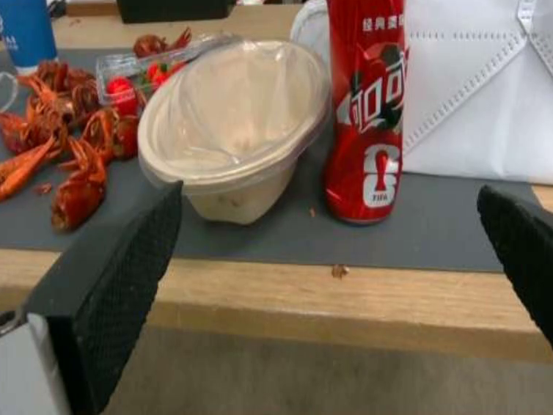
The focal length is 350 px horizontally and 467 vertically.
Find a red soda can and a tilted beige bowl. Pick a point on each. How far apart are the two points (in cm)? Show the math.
Red soda can: at (368, 96), depth ≈ 23.9 cm
Tilted beige bowl: at (235, 126), depth ≈ 33.0 cm
Gap across the image ≈ 10.6 cm
Depth gap = 33.0 − 23.9 = 9.1 cm
Total distance = √(gap across the image² + depth gap²) = √(10.6² + 9.1²) = 14.0 cm
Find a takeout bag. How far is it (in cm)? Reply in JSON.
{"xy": [533, 58], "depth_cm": 27.4}
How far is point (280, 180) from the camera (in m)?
0.270
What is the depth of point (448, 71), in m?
0.285
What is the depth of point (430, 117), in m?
0.302
